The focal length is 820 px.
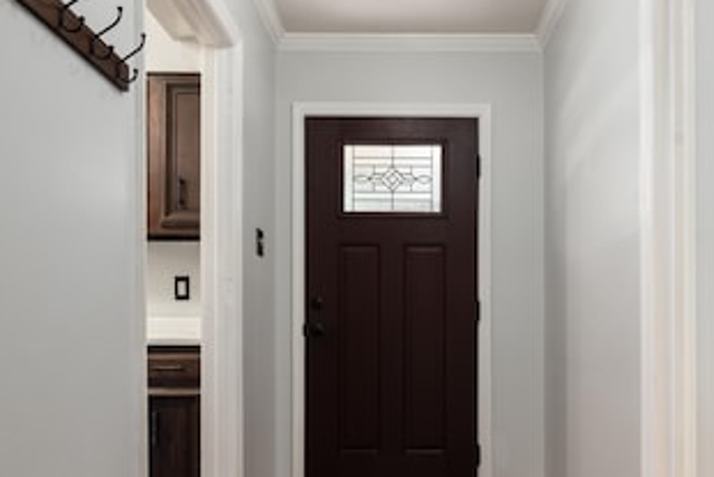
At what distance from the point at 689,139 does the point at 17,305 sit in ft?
5.76

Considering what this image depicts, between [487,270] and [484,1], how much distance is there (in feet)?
4.15

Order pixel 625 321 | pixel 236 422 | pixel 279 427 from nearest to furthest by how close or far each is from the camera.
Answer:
1. pixel 625 321
2. pixel 236 422
3. pixel 279 427

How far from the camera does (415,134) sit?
167 inches

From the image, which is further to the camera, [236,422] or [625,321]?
[236,422]

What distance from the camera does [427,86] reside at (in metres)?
4.25

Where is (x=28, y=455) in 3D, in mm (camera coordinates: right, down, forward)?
(-546, 364, 1379)

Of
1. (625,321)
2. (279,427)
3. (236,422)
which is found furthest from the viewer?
(279,427)

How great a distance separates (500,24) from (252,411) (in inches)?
86.6

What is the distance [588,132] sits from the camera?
308cm

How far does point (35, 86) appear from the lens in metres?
1.48

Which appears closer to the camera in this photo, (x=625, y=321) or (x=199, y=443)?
(x=625, y=321)

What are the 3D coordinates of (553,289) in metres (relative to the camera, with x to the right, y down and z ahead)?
(0.93, 0.24, 3.79)

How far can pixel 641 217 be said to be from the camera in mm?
2322

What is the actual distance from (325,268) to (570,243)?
1.31 metres

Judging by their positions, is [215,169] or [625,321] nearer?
[625,321]

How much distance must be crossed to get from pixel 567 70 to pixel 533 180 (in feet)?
2.41

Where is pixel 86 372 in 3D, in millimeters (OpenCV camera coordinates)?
(-533, 268, 1646)

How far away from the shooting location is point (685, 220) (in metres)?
2.21

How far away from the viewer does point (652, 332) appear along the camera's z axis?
221cm

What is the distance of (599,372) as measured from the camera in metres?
2.81

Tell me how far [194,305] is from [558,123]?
1.96 m

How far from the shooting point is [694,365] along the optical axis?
85.6 inches
